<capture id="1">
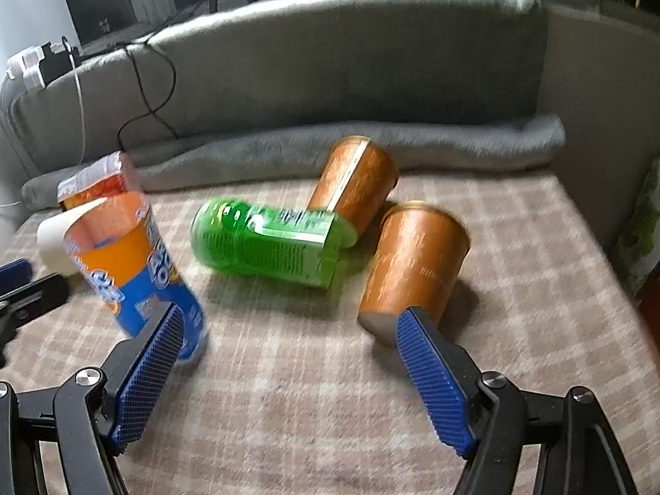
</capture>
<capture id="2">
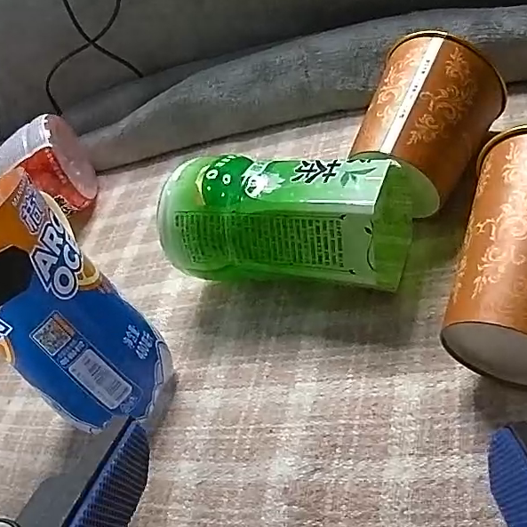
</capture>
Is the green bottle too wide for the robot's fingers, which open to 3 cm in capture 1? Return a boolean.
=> true
